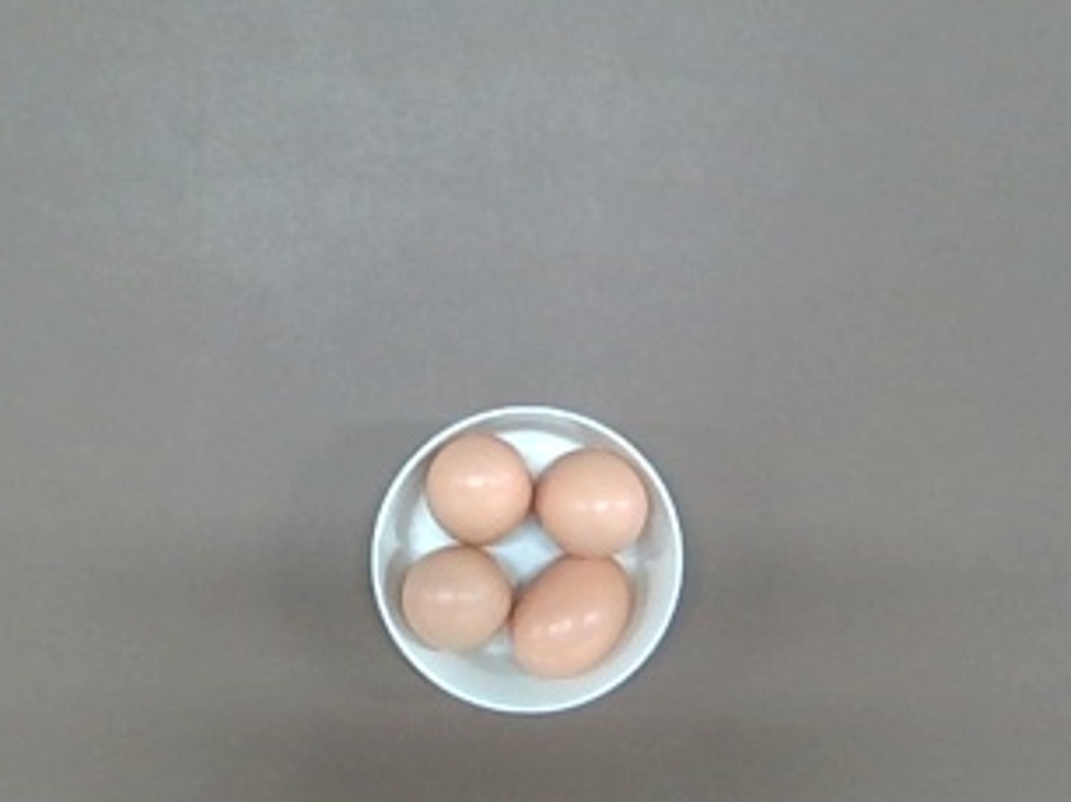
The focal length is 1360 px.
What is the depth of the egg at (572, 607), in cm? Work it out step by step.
Physical size ≈ 4.6 cm
Edges: (572, 558), (572, 677)
Size in the image = 677 − 558 = 119 px
Depth = focal length × physical size / size in the image = 1360 × 4.6 / 119 = 52.6 cm
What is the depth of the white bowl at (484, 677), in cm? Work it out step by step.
Physical size ≈ 12.0 cm
Edges: (372, 560), (680, 560)
Size in the image = 680 − 372 = 308 px
Depth = focal length × physical size / size in the image = 1360 × 12.0 / 308 = 53.0 cm
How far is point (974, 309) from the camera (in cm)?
56.0
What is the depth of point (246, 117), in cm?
55.0
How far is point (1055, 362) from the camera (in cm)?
56.3
